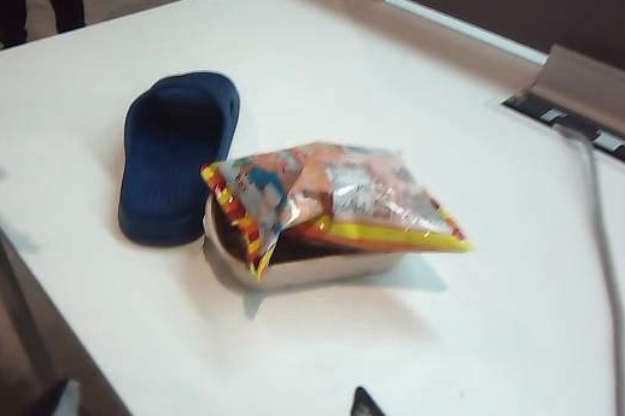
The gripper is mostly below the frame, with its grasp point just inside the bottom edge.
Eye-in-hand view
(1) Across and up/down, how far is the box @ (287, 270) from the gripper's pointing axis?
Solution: 2.2 cm right; 20.0 cm down
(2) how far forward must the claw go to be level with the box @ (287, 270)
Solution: 26.7 cm
